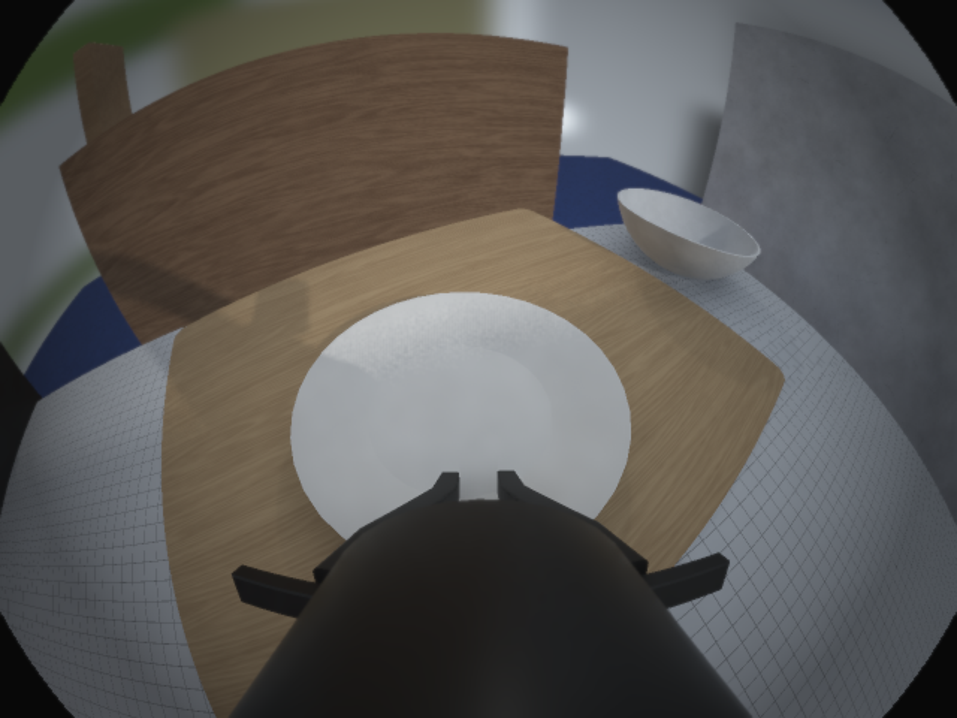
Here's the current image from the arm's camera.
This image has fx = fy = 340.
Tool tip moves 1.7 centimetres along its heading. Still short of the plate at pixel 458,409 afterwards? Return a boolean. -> True
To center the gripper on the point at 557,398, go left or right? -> Right.
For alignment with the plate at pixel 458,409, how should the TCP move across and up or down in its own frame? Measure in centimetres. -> 1.0 centimetres left, 2.9 centimetres up.
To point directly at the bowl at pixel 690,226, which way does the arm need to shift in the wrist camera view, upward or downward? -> Up.
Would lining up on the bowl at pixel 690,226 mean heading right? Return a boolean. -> True
